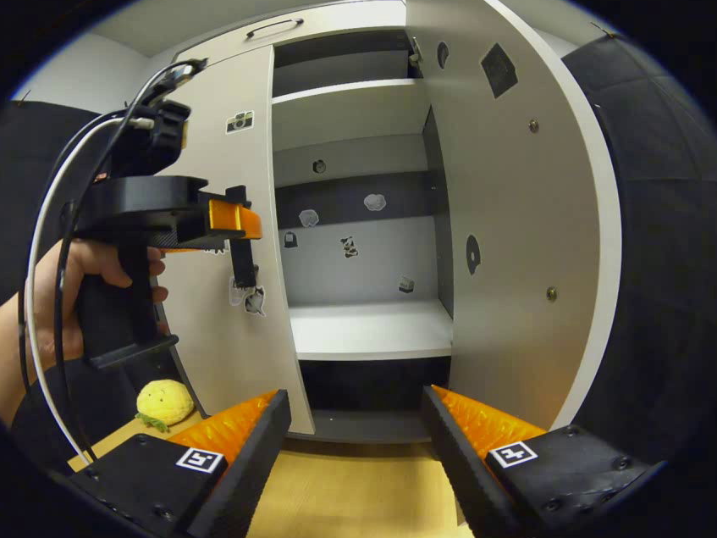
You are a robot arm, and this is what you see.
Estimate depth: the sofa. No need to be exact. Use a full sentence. The camera can't see the sofa from here.
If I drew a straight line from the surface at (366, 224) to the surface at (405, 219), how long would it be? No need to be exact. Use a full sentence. The surface at (405, 219) lies at a distance from the surface at (366, 224) of about 4 inches.
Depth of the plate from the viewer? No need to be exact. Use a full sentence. I don't see any plate in this image.
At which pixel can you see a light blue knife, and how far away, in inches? This image doesn't seem to have a light blue knife in it.
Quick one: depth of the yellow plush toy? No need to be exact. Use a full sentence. The yellow plush toy appears at a camera distance of 18 inches.
